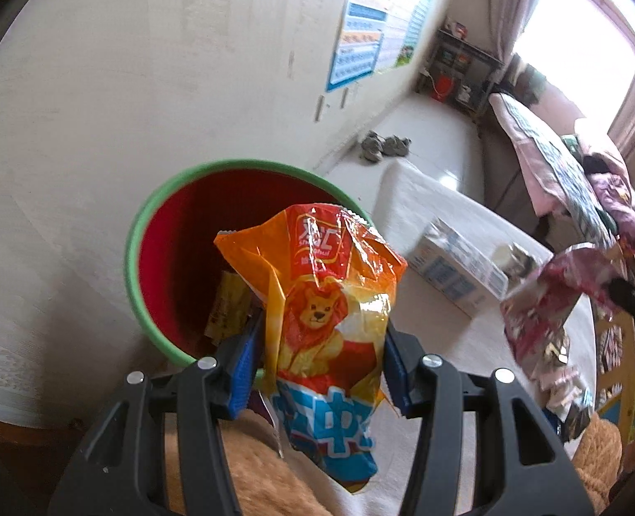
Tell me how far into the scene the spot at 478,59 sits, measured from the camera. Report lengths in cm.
153 centimetres
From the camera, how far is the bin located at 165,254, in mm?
252 millimetres
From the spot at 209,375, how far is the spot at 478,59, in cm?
295 centimetres
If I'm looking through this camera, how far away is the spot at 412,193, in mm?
335 millimetres
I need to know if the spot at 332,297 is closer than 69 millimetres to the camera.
nope
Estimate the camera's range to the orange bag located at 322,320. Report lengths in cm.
10 centimetres
